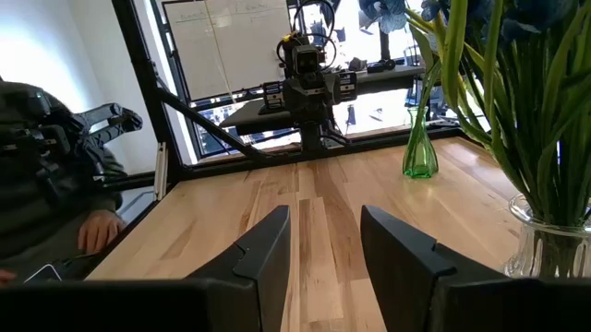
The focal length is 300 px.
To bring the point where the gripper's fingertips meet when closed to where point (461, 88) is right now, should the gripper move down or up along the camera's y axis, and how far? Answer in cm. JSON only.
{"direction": "up", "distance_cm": 5.7}

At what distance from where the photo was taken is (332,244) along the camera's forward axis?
1.349 ft

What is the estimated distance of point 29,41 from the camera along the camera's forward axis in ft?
8.29

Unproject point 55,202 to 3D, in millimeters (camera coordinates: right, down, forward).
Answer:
(-556, 79, 669)

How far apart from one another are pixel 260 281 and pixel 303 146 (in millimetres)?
702

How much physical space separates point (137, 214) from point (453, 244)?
58.5cm

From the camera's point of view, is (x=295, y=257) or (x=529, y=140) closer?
(x=529, y=140)

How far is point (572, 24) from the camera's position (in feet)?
0.37

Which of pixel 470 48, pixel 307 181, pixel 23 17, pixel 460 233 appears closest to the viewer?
pixel 470 48

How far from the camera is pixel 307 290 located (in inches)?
13.27

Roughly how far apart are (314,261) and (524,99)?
301 millimetres

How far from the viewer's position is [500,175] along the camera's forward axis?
1.698 feet

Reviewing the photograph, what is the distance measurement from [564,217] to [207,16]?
3.18m

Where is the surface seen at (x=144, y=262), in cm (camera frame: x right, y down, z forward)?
(-23.5, 14.2, 44.4)

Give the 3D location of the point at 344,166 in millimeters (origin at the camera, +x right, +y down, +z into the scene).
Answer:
(98, -3, 685)

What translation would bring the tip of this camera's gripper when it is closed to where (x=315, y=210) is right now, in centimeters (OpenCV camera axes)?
(1.2, 5.5, 40.1)

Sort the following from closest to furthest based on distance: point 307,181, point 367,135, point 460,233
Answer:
point 460,233 → point 307,181 → point 367,135

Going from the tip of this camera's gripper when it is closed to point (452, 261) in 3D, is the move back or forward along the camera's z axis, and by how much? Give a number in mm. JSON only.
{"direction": "back", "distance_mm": 44}

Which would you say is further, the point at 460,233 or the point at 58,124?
the point at 58,124

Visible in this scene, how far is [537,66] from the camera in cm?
13.1

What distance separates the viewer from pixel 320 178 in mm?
638

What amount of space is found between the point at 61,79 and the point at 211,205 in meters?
3.14

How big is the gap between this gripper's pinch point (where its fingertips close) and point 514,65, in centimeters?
11.1

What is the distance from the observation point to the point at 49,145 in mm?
641

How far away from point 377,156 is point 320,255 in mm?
379

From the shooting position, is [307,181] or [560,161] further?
[307,181]

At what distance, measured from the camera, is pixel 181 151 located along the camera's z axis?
77.3cm
